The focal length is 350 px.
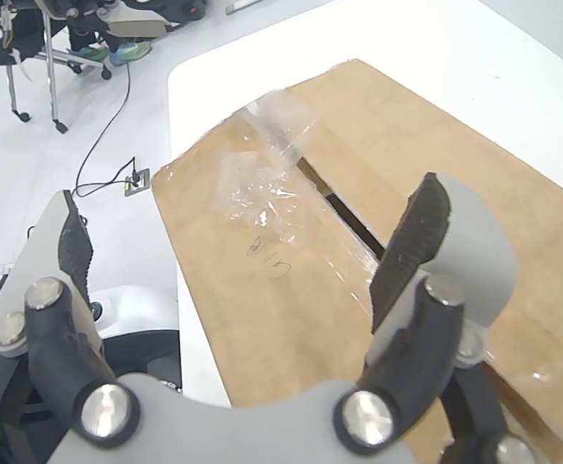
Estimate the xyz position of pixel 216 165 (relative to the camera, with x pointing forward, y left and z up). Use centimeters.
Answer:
(29.6, 6.1, 5.6)

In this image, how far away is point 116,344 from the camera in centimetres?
73.5

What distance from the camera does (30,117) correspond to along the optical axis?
1860 millimetres

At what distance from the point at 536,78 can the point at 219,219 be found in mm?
478

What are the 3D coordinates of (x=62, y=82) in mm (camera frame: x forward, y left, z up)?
(1988, 1453, 961)

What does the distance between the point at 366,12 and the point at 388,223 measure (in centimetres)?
57.3

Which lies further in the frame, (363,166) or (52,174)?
(52,174)

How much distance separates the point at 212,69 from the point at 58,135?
1529 millimetres

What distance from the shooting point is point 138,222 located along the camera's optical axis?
129.3cm

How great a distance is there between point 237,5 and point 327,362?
2241 millimetres

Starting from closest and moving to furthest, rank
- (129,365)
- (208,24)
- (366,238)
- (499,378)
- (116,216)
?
(499,378) → (366,238) → (129,365) → (116,216) → (208,24)

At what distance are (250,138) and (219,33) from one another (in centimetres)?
189.0

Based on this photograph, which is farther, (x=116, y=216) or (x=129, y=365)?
(x=116, y=216)

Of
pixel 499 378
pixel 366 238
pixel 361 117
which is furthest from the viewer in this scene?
pixel 361 117

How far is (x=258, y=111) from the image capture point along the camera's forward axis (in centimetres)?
30.7

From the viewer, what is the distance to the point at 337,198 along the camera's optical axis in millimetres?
265

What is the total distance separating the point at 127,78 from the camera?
183.3 centimetres

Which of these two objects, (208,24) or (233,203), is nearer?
(233,203)

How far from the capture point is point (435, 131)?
0.265 m

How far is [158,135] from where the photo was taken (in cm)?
152.1

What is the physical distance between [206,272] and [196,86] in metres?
0.513

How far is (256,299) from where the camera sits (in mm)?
236

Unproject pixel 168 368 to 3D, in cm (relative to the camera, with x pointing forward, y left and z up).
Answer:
(77.9, 25.9, -30.6)
